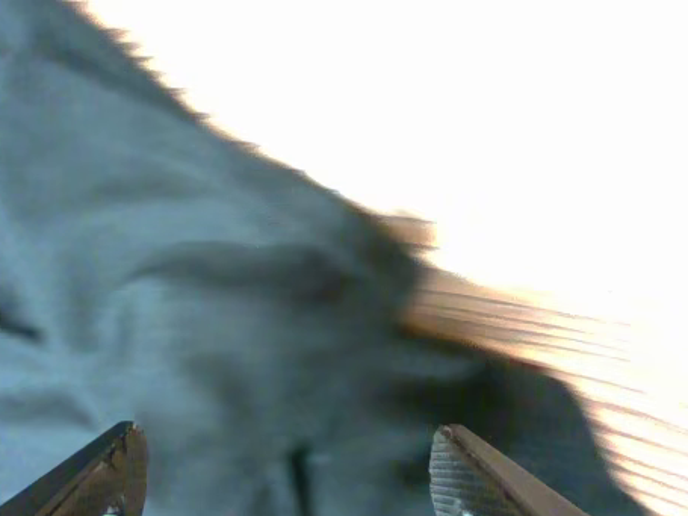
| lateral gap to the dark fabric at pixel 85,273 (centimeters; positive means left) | 8.9 |
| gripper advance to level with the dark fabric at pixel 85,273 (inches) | 4.8 |
